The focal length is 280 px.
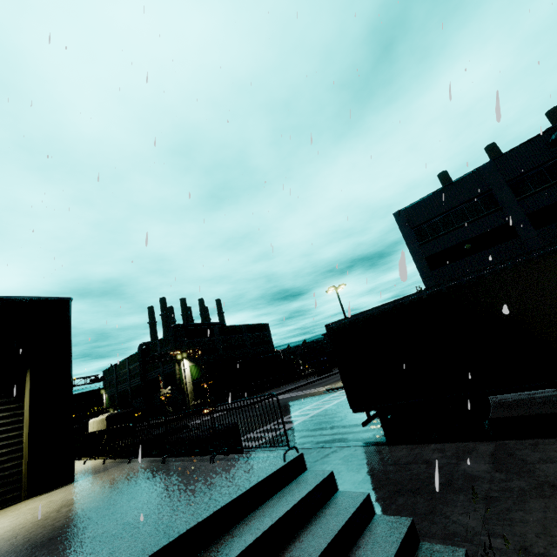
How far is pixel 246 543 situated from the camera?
2.92m

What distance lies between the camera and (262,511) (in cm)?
353

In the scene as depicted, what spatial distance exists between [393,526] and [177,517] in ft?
8.68

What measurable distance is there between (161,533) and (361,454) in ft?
20.8

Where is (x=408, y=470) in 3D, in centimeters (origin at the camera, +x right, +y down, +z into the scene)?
(287, 423, 614)

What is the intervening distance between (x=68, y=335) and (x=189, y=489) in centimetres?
655

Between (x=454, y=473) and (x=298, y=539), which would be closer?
(x=298, y=539)

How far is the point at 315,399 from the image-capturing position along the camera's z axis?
2372 centimetres

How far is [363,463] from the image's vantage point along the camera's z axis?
7.17 meters

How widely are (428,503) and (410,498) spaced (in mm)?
373

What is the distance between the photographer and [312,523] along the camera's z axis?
346 cm

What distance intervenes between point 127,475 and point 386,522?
574 cm

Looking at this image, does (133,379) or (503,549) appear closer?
(503,549)

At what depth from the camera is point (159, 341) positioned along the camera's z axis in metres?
57.2

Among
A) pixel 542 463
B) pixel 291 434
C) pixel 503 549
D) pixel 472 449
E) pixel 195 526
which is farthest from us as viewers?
pixel 291 434

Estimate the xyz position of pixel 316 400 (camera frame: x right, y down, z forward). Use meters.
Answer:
(3.13, 10.12, 23.05)

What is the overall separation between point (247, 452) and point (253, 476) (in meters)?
8.43

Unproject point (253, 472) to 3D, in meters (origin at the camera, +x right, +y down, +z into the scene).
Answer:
(-0.38, 2.95, 4.25)

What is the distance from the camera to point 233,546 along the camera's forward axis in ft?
9.59

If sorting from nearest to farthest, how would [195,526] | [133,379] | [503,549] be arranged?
1. [195,526]
2. [503,549]
3. [133,379]

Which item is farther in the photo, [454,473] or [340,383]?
[340,383]

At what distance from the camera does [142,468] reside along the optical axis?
21.8 ft

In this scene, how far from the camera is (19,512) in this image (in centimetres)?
568
